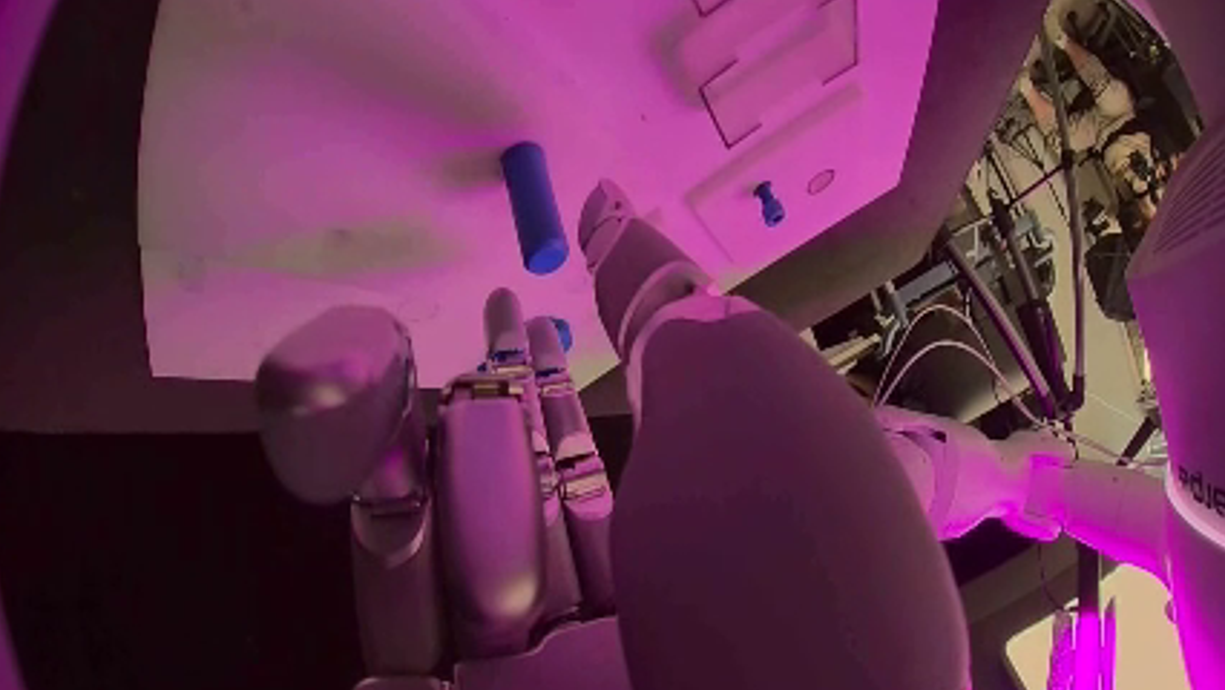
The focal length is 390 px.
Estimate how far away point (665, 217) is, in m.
0.217
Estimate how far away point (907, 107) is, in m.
0.198
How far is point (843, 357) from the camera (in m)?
1.539
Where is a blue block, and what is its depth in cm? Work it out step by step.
Location: (544, 245)
Endpoints: (518, 143), (550, 272)
Span in the image = √((550 − 518)² + (272 − 143)²) = 133 px
Physical span ≈ 4.4 cm
Depth = focal length × physical span / span in the image = 390 × 4.4 / 133 = 12.9 cm
